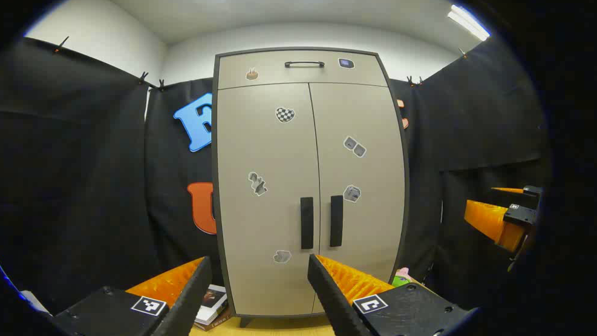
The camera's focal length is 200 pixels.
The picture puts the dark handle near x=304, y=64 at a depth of 0.50 metres.
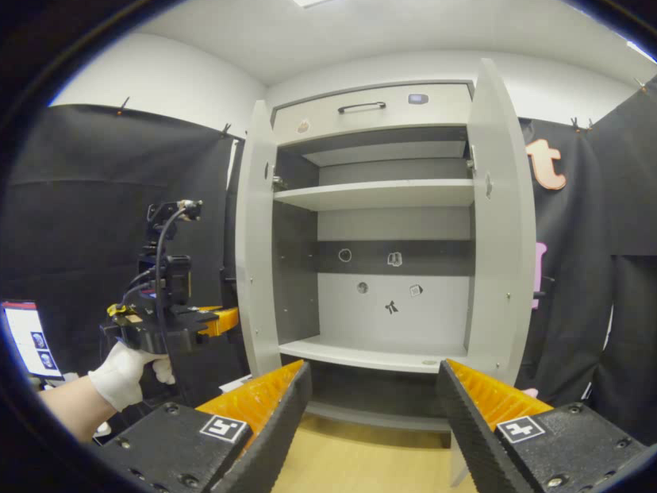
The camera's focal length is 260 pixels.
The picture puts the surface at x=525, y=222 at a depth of 0.19 metres.
